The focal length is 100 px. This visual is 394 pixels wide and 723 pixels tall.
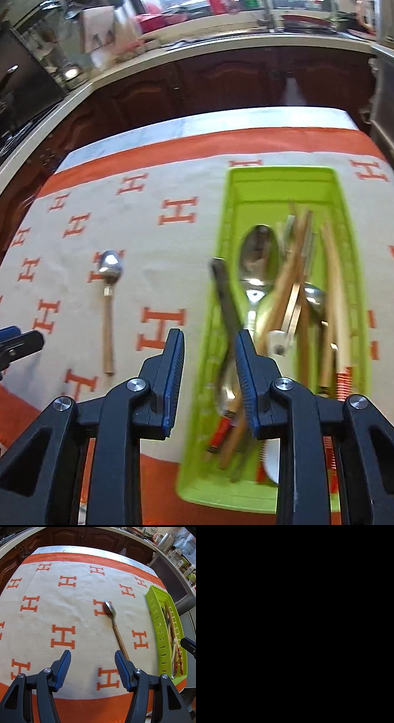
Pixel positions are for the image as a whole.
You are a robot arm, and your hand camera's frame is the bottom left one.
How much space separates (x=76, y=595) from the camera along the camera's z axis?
212 mm

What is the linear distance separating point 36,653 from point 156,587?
1.236 feet

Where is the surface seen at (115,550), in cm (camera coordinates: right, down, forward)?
(18.6, -74.5, 71.6)

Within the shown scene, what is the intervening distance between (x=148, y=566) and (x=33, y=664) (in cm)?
121.7

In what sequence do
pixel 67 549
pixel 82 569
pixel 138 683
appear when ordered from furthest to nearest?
1. pixel 67 549
2. pixel 82 569
3. pixel 138 683

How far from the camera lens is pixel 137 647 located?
203 mm

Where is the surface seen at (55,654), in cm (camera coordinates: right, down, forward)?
(-7.7, 5.2, 15.3)

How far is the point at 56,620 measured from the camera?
7.01 inches

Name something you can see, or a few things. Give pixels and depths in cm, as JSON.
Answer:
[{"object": "wooden handle", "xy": [119, 637], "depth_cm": 19.6}, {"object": "green slotted tray", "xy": [153, 616], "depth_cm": 24.5}]

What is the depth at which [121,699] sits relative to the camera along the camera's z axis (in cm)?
14.8

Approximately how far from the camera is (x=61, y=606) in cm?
19.2

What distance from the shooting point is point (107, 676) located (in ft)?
0.53

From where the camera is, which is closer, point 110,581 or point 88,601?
point 88,601

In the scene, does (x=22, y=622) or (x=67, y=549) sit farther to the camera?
(x=67, y=549)

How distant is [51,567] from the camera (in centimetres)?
23.4

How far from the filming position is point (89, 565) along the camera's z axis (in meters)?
0.28

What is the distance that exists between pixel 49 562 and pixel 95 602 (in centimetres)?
22.4

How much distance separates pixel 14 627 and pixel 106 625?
0.20m
